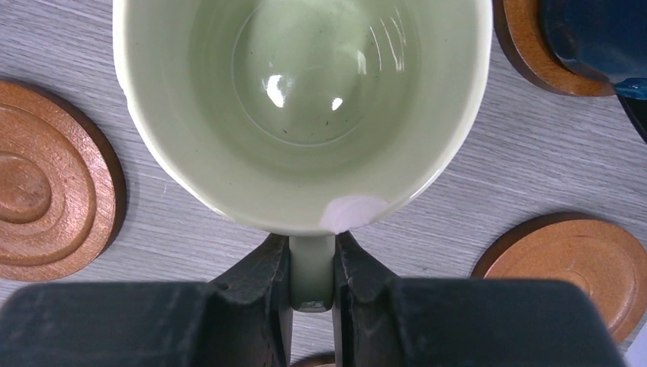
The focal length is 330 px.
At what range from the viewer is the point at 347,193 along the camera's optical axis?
91mm

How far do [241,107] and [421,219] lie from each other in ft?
0.39

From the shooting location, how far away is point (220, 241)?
0.635ft

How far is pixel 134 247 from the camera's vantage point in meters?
0.19

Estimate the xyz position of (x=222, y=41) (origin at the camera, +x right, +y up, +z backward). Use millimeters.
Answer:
(-38, 56, -127)

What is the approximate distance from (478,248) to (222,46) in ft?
0.59

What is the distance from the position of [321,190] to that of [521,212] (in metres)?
0.15

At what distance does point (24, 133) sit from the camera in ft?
0.54

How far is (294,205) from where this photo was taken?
91 mm

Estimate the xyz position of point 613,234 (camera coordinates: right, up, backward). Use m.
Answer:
(0.170, -0.027, -0.188)

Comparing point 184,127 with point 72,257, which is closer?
point 184,127

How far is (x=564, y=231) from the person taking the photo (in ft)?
0.61

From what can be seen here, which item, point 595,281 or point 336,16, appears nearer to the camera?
point 336,16

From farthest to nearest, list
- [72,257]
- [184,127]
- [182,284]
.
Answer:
[72,257] > [184,127] > [182,284]

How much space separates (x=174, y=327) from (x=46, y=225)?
0.649ft

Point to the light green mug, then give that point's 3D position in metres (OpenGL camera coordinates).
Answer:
(305,100), at (-0.007, 0.042, -0.158)

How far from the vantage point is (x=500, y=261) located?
7.53 inches

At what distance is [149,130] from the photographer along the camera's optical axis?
0.08m
